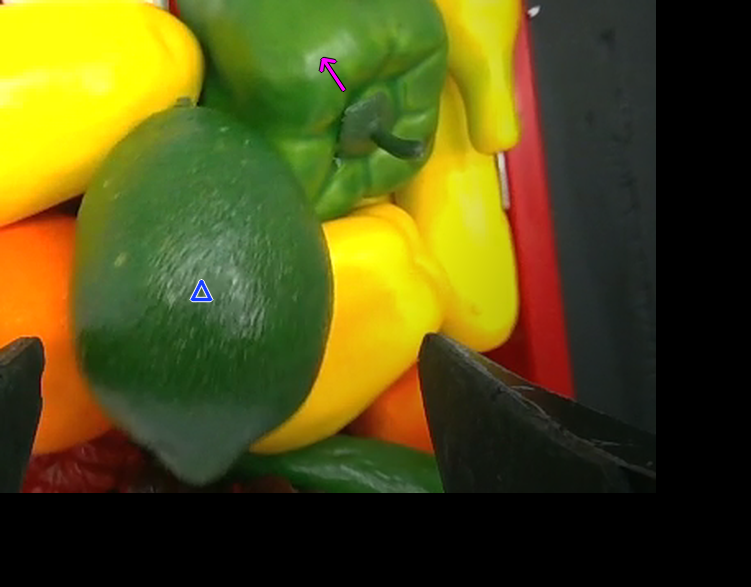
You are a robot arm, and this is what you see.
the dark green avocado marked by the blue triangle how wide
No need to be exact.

7 cm

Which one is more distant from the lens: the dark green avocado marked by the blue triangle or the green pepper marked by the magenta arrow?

the green pepper

